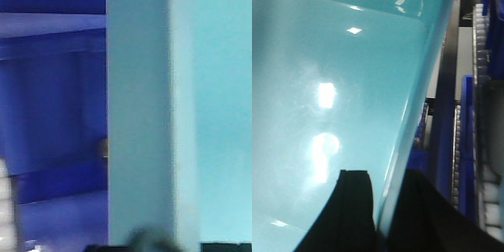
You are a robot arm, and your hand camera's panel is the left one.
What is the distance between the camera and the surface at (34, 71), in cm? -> Somewhere near 48.3 cm.
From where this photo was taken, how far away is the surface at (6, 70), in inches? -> Estimated at 18.8 in.
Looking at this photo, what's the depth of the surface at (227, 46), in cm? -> Maybe 22.1 cm.
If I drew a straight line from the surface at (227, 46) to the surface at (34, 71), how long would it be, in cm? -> Just about 28.9 cm.
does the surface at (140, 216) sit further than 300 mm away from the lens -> nope
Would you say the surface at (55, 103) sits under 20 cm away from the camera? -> nope
